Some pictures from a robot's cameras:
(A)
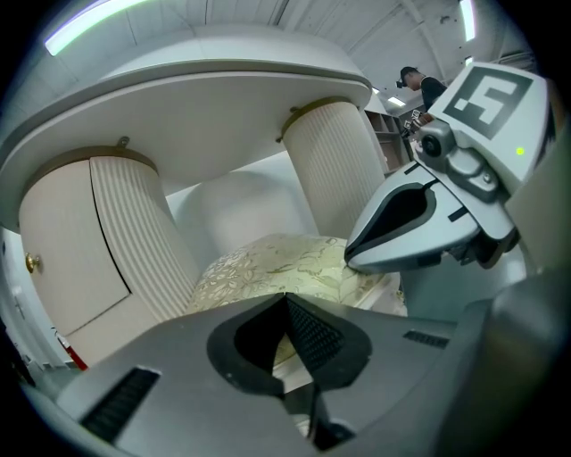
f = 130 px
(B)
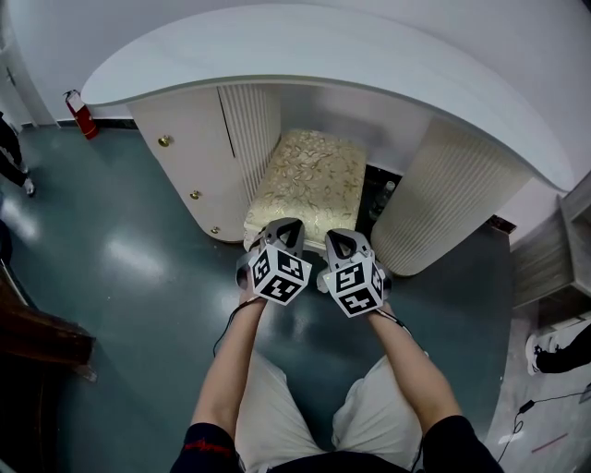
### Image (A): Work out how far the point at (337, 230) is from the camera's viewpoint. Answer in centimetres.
42.3 cm

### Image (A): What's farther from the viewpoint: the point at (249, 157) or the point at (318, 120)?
the point at (249, 157)

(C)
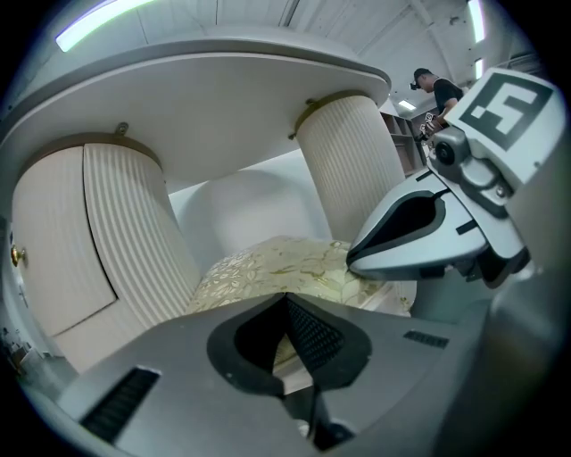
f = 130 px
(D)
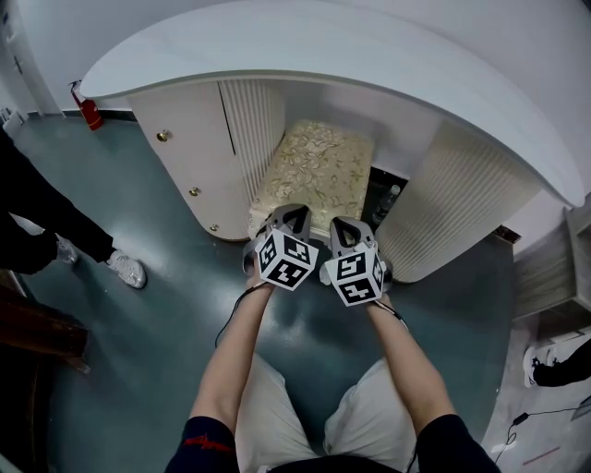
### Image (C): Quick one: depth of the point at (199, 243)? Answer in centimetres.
55.8 cm

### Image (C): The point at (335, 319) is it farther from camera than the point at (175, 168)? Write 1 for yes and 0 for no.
0

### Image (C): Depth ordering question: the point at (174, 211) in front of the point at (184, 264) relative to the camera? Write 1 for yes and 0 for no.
0

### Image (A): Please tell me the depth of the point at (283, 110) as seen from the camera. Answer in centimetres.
29.6 cm

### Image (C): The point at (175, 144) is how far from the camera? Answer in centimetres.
23.5 cm

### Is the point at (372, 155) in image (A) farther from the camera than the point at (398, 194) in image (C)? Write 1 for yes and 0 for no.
1

